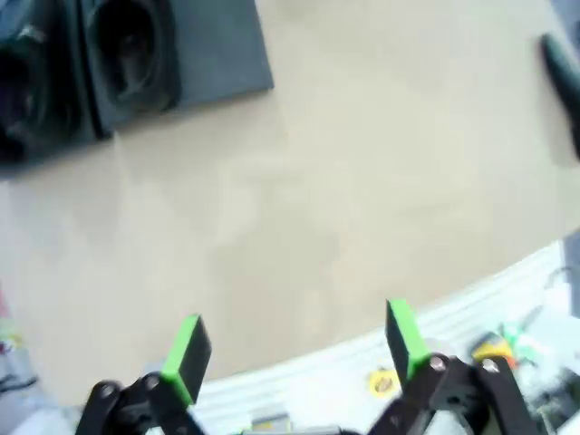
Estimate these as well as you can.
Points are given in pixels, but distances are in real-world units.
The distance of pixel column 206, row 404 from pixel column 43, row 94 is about 23.3 inches.
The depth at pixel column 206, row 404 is 22.4 inches.
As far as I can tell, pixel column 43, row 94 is 9.7 inches from the camera.
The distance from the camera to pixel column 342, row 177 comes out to 17.0 inches.
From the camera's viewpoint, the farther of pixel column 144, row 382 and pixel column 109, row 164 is pixel column 109, row 164.
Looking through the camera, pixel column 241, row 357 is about 16.9 inches away.
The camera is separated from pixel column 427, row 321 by 23.8 inches.
